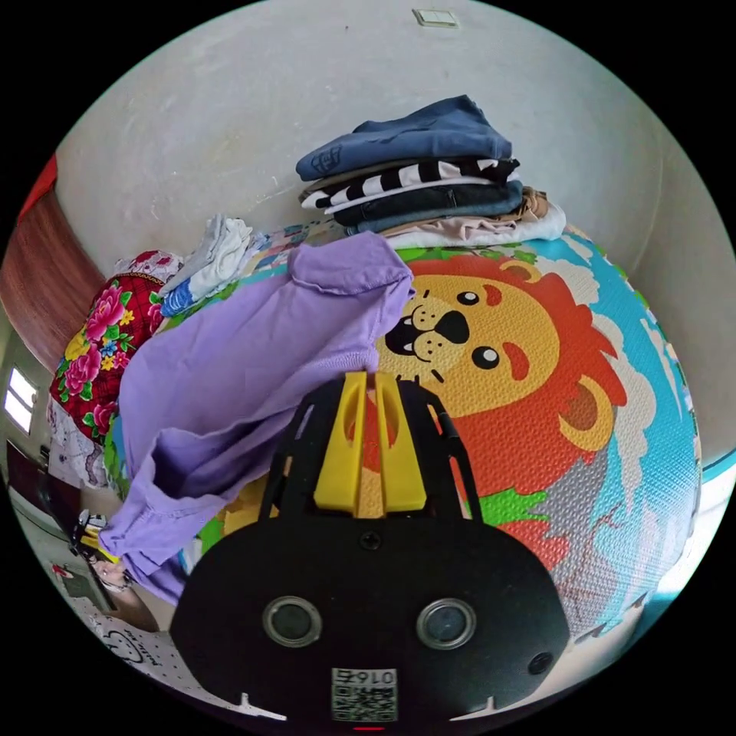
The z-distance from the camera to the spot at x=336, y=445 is 7.5 centimeters.
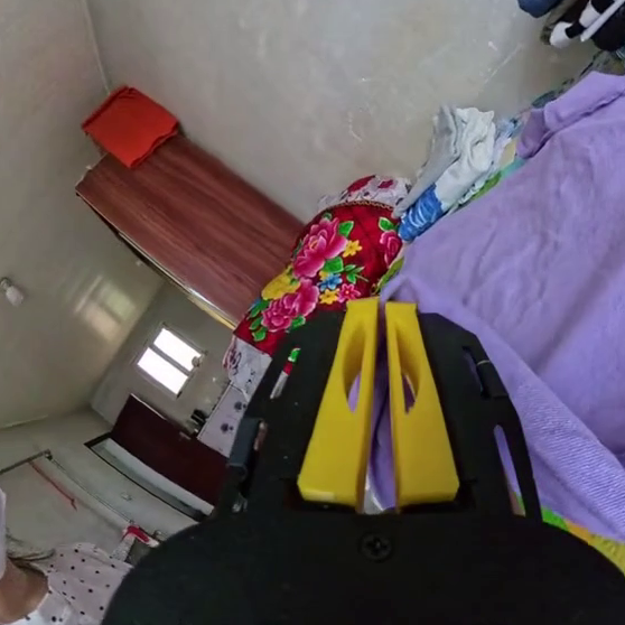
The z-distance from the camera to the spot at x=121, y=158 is 177.8 centimeters.
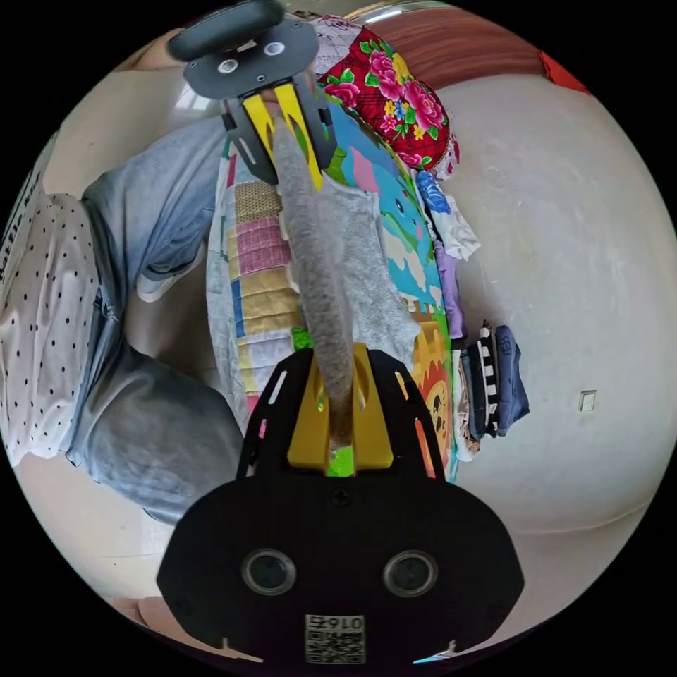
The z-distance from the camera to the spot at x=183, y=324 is 59.6 centimeters.
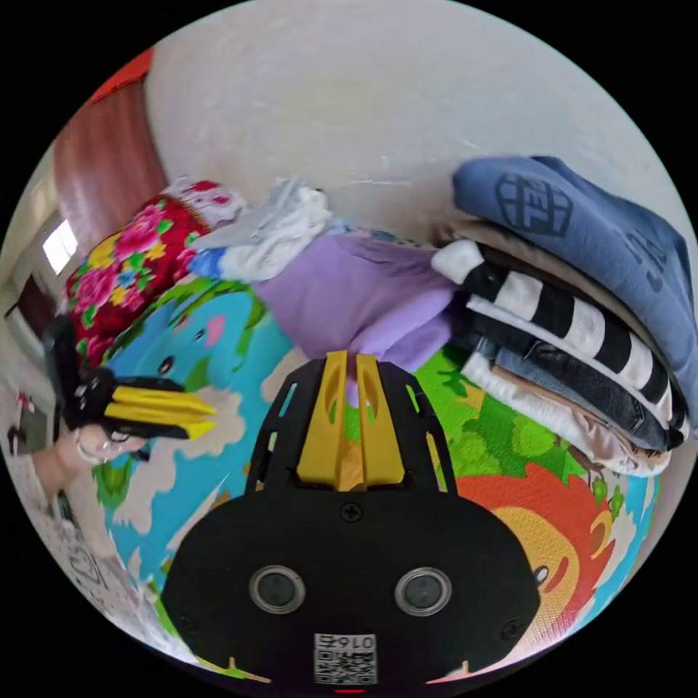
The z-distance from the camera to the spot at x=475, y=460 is 19.8 centimeters.
